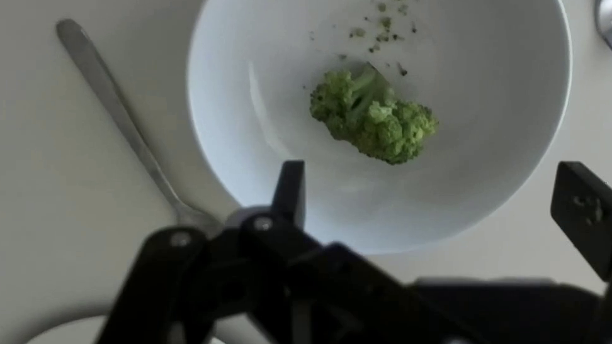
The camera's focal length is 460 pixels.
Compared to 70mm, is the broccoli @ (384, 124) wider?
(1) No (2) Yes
1
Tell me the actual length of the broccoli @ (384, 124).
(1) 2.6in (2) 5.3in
1
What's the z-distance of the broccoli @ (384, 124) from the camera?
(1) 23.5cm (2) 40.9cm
1
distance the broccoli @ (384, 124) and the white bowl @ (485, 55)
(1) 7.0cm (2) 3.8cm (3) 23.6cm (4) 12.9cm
1
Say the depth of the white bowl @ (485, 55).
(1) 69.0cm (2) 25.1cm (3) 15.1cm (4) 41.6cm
2
